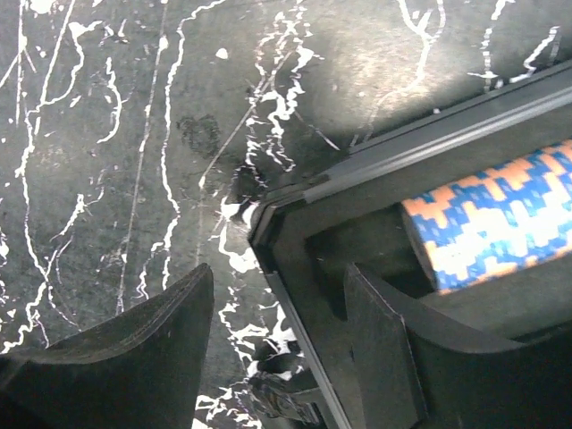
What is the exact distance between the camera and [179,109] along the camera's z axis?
183 mm

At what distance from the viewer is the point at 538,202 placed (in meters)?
0.122

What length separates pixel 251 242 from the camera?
5.87 inches

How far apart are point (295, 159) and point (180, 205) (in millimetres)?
63

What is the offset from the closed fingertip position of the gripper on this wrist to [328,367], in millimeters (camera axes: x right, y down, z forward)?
(21, 47, 20)

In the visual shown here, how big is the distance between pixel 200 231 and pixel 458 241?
128 mm

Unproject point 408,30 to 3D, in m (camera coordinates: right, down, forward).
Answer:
(0.053, -0.080, 0.168)

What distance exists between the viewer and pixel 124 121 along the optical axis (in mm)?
186

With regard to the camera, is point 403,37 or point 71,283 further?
point 71,283

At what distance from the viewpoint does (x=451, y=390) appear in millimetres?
55

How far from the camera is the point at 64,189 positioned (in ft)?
0.653

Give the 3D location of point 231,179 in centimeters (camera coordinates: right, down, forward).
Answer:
(-2.7, -1.8, 19.4)

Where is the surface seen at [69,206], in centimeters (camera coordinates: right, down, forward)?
(-11.4, -0.4, 20.2)

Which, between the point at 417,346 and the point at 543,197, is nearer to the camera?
the point at 417,346

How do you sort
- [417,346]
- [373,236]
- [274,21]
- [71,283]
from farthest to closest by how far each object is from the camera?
[71,283]
[274,21]
[373,236]
[417,346]

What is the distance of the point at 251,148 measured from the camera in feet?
0.618

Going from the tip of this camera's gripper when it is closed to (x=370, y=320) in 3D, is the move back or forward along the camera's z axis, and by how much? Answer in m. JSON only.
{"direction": "back", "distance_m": 0.045}

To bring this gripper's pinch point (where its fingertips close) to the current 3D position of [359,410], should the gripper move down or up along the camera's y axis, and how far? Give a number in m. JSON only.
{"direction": "down", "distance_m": 0.070}

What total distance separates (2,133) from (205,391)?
0.184m

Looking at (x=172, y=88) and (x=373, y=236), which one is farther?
(x=172, y=88)

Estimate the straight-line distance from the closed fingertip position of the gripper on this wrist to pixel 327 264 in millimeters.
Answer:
19

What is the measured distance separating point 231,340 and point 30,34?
18.5 centimetres

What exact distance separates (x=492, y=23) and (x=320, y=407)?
19.9 cm

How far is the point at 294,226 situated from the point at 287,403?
0.126 meters

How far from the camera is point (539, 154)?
5.09 inches

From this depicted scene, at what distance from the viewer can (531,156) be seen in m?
0.130

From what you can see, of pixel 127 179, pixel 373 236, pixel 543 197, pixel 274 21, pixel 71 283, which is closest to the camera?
pixel 543 197
